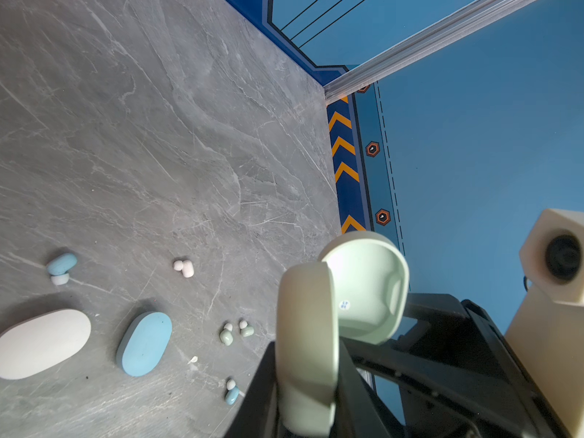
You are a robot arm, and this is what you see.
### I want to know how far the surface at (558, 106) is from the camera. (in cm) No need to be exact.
49 centimetres

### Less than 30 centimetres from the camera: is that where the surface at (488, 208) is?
no

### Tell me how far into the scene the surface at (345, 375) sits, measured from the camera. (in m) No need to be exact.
0.07 metres

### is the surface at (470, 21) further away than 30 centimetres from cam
yes

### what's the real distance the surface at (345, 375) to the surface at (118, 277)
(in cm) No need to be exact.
30 centimetres

